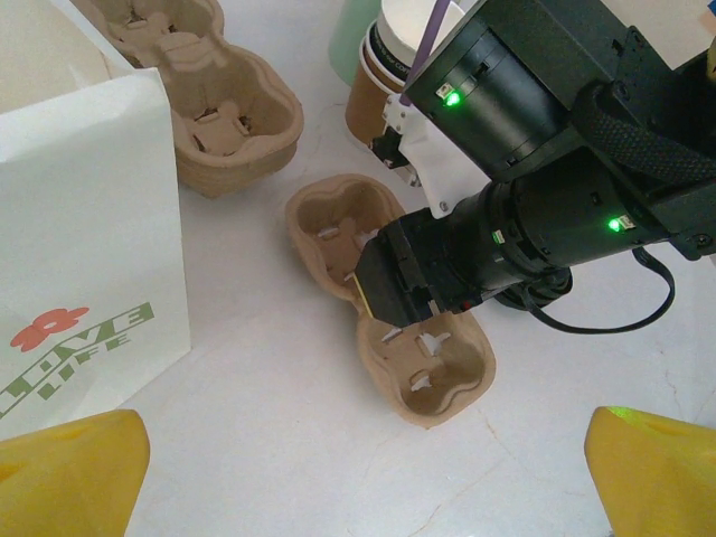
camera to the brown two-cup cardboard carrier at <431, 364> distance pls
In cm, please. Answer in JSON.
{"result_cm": 38.2}
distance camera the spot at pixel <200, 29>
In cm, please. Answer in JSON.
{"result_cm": 36.4}
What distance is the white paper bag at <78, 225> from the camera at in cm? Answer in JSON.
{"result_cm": 11.4}
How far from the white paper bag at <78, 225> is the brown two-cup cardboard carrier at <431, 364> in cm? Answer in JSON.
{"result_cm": 31.5}
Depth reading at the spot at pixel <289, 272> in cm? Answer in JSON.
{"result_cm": 37.4}
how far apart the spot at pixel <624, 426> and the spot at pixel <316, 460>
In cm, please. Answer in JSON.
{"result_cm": 27.8}
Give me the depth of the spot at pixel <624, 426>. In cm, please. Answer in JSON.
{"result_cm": 8.2}
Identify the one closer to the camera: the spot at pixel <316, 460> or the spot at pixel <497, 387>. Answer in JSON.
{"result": "spot at pixel <316, 460>"}
